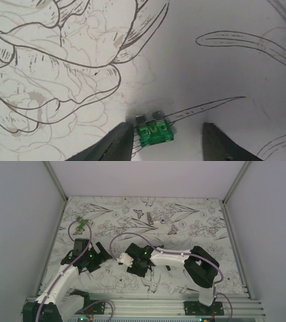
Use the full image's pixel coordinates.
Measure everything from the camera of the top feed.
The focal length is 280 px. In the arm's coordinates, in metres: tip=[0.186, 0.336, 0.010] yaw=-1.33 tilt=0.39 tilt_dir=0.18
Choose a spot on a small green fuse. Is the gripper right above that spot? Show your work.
Small green fuse: pixel (154, 132)
Where the gripper would land: (160, 127)
Gap right in the picture ≈ -0.003 m
Gap up in the picture ≈ -0.002 m
Picture right, in the arm's axes = (cos(yaw), sin(yaw)) = (cos(-1.33), sin(-1.33)) = (0.238, -0.971)
Picture up, in the arm's axes = (-sin(yaw), cos(yaw)) = (0.971, 0.238)
Move = gap right * picture right + gap up * picture up = -0.003 * (0.238, -0.971) + (-0.002) * (0.971, 0.238) = (-0.003, 0.002) m
Target = tip + move = (0.186, 0.336) + (-0.003, 0.002) = (0.183, 0.338) m
Distance to move = sqrt((-0.003)^2 + 0.002^2) = 0.004 m
Lined up (within 0.02 m)? 0.004 < 0.02, so yes
